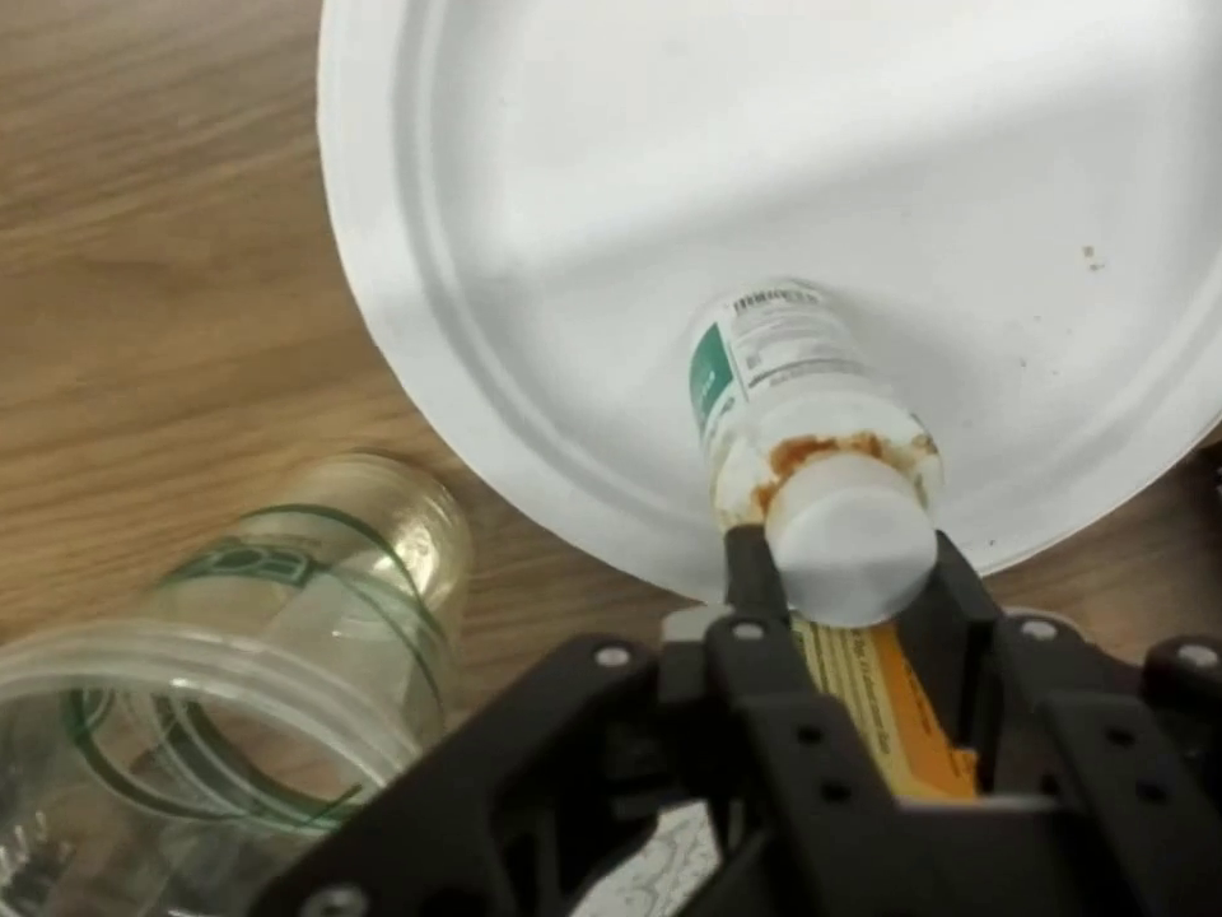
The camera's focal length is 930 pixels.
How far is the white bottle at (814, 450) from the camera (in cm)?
17.1
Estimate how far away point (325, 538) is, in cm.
19.6
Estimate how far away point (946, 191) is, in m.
0.217
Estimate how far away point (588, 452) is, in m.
0.233
